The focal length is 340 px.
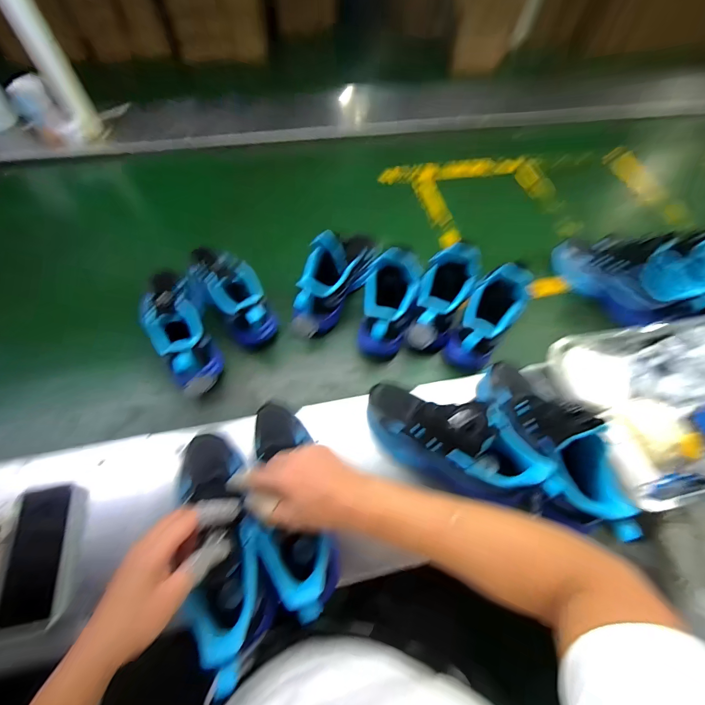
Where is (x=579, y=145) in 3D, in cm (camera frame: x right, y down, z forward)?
(81.4, -74.6, 120.3)

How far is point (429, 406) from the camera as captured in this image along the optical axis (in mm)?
466

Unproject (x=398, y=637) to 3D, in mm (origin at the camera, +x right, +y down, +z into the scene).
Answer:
(54, 338, 400)

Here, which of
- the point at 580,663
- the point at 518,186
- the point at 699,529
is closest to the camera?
the point at 580,663

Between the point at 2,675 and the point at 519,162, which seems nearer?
the point at 2,675

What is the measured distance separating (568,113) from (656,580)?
1370mm

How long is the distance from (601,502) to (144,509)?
60.8 cm

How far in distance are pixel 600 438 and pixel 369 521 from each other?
0.323 meters

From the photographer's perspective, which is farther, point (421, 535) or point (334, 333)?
point (334, 333)

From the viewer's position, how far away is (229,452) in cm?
44.1

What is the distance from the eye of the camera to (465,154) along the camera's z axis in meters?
1.228

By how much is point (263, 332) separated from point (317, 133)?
0.795 metres

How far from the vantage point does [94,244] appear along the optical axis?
1.213m

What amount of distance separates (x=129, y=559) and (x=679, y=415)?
69.6cm

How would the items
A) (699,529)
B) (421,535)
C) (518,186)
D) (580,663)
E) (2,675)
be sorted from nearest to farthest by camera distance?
(580,663) < (421,535) < (2,675) < (699,529) < (518,186)

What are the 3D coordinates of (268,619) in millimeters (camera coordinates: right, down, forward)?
(-95, 302, 381)

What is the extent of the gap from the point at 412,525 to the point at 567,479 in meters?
0.230

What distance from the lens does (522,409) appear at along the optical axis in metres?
0.469

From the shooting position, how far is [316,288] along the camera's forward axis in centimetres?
55.8

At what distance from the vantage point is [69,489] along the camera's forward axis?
1.500 feet

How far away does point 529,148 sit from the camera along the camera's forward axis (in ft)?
4.059

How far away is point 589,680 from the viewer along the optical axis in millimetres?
185

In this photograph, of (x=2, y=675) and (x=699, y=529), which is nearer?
(x=2, y=675)
